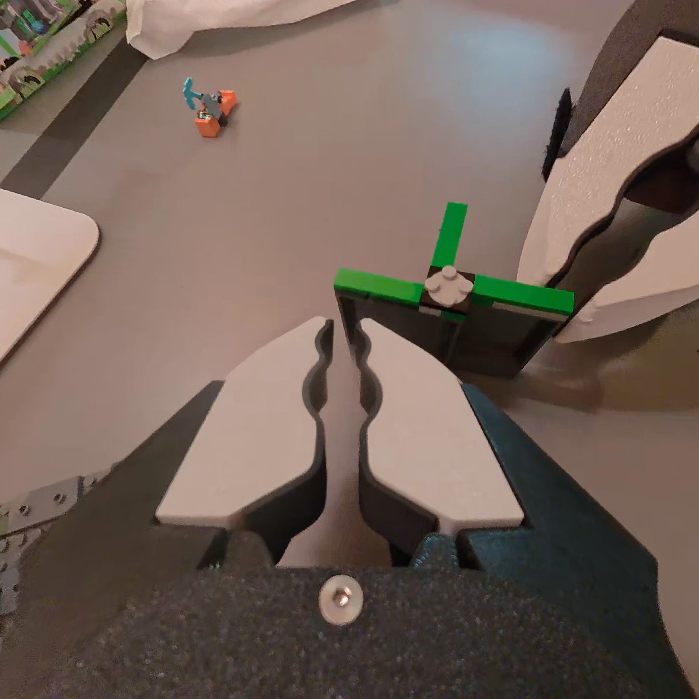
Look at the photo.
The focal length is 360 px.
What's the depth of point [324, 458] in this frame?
7.7 cm

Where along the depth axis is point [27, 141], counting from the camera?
30.7 cm

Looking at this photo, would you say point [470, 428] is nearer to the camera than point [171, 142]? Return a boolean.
true

